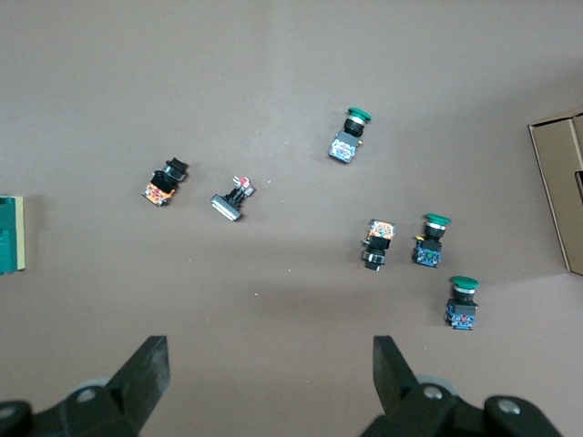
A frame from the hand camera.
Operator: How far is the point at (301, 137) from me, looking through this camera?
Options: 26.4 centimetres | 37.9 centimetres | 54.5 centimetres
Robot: 54.5 centimetres
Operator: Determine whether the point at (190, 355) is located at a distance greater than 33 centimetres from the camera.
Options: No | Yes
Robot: Yes
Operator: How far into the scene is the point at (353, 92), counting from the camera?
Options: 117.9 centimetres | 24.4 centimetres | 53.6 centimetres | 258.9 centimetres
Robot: 53.6 centimetres
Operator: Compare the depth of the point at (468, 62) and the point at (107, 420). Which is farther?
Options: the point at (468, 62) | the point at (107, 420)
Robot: the point at (468, 62)
